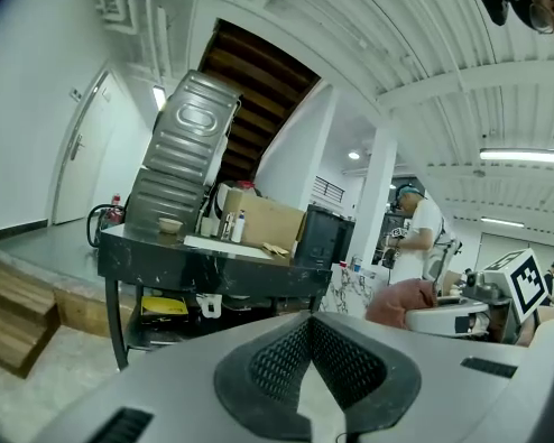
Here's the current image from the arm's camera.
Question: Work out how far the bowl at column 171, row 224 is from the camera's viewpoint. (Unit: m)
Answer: 0.762

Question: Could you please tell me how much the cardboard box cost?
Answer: I'm sorry, but the photo doesn't show what the cardboard box cost.

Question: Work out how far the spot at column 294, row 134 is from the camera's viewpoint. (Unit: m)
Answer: 2.143

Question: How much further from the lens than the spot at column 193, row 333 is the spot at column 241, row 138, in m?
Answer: 1.659

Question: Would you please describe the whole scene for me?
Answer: This is a wide, distorted view of a white-walled indoor workspace, with dark gripper fingers in the foreground. A black table holds a cardboard box, a small bowl and other items, with silver metallic panels rising behind it and the underside of a staircase above. On the right, a person in a white top and a cap stands near equipment that includes a cube with a black-and-white marker.

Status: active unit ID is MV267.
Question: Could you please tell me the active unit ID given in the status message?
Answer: The active unit ID is MV267.

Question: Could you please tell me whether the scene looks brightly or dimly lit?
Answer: The scene looks brightly lit, with ceiling lights visible overhead.

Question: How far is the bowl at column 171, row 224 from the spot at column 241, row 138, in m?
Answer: 2.073

